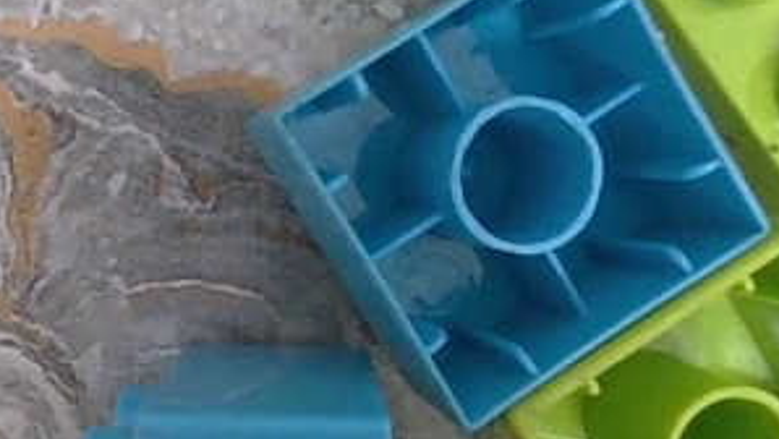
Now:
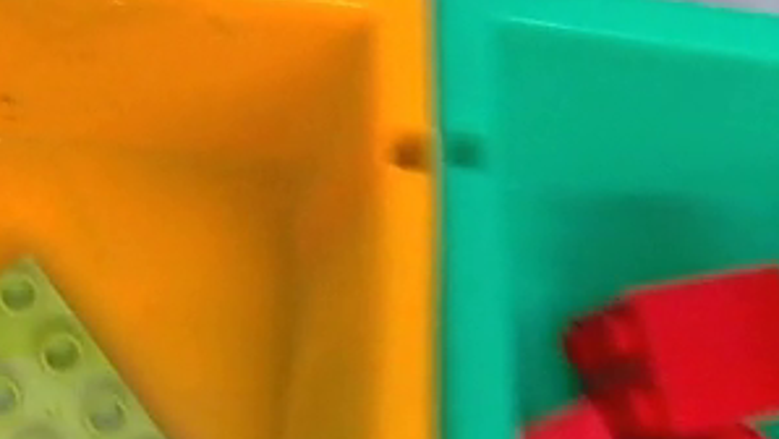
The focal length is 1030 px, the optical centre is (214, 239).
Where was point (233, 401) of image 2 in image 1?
out of view
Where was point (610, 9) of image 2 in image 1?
out of view
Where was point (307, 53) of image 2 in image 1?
out of view
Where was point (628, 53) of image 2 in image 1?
out of view
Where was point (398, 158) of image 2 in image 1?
out of view
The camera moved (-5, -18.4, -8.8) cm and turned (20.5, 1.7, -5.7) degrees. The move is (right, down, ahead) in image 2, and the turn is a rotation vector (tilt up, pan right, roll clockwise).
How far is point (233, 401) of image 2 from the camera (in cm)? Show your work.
Same point in image 1: out of view, so can't triangulate
Estimated depth ≈ 23.1 cm
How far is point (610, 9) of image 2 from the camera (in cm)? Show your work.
Same point in image 1: out of view, so can't triangulate
Estimated depth ≈ 18.4 cm
